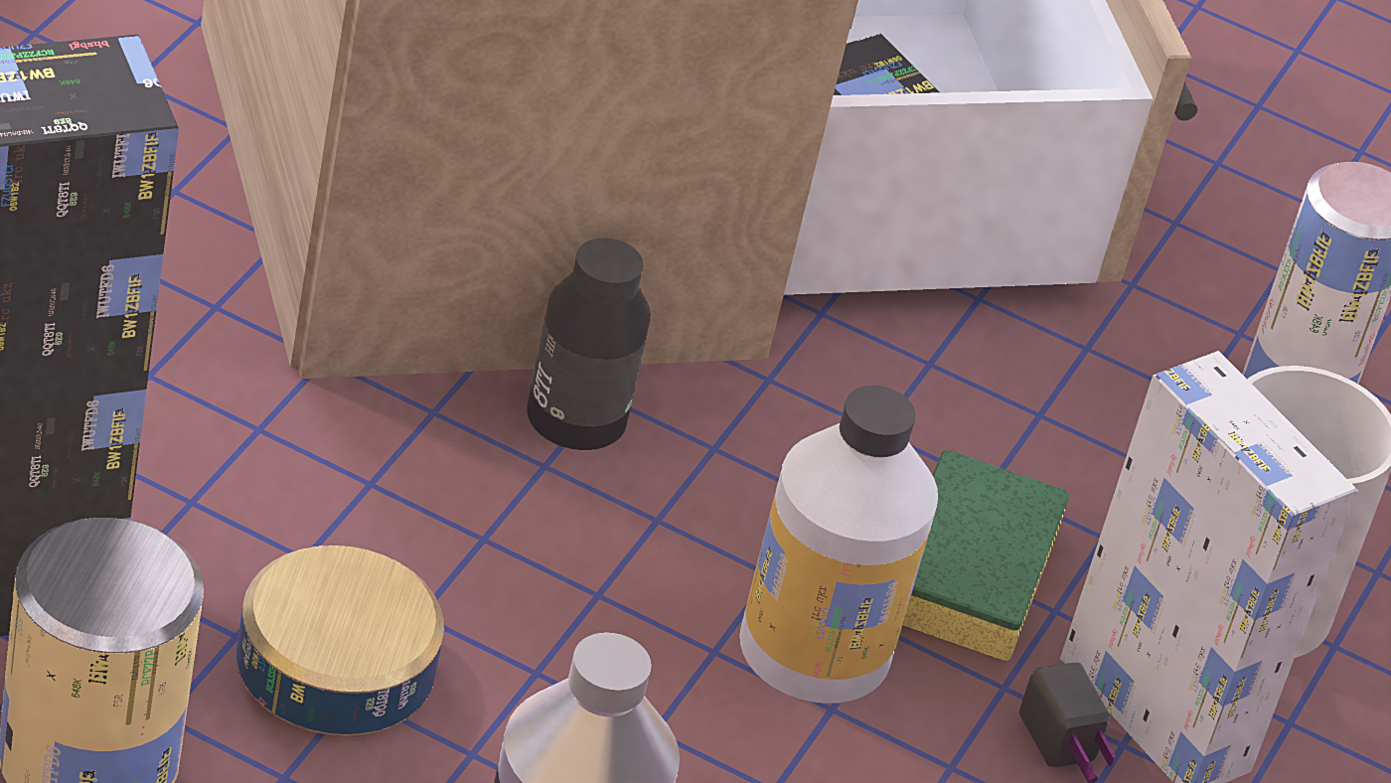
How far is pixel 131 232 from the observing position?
1.758m

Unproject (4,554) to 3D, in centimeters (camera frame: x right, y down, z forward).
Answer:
(-28.5, 6.7, 185.8)

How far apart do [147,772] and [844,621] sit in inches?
12.06

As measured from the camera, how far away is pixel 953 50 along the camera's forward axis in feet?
7.456

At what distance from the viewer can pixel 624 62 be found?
1955 millimetres

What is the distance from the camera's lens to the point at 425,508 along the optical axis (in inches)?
78.47

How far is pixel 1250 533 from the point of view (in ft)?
6.079

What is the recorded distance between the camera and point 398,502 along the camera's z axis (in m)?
1.993

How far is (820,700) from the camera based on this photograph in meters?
1.946

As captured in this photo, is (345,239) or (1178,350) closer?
(345,239)

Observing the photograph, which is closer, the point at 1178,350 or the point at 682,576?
the point at 682,576

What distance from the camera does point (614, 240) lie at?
2002mm

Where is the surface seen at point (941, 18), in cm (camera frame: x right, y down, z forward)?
(12.5, -19.0, 229.0)

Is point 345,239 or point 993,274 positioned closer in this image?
point 345,239

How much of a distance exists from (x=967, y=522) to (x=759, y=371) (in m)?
0.145

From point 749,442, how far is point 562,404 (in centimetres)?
9.5

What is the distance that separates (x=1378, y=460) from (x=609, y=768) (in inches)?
17.44
